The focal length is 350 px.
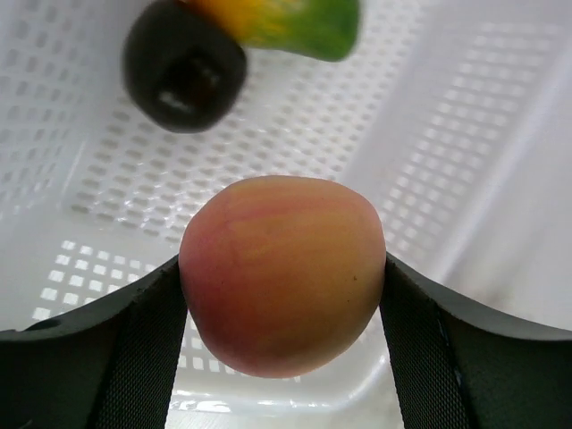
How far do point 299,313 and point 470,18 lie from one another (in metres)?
0.260

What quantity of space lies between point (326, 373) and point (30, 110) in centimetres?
24.6

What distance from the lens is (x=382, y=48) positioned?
0.263 metres

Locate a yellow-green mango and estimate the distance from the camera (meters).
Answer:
[286,19], 0.197 meters

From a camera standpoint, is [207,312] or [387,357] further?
[387,357]

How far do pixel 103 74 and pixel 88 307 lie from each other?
0.163m

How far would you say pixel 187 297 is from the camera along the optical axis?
0.395 feet

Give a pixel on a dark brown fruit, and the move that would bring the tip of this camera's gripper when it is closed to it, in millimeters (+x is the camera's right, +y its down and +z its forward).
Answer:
(182,64), offset (-53, -97, 31)

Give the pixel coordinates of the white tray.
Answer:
(465, 134)

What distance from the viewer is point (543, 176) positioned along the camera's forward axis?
380mm

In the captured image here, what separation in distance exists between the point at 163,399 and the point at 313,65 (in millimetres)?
222

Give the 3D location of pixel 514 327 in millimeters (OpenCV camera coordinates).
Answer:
(46, 23, 71)

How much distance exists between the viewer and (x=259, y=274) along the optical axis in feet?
0.343

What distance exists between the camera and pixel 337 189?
0.405 feet

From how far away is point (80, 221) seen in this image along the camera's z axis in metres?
0.215

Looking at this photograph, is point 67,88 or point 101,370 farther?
point 67,88

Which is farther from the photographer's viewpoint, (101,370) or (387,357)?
(387,357)

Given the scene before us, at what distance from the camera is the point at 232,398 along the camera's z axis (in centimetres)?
20.9

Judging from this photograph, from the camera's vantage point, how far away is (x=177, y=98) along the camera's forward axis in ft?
0.612

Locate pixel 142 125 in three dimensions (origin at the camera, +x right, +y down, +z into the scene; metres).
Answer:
(-0.093, -0.058, 0.219)
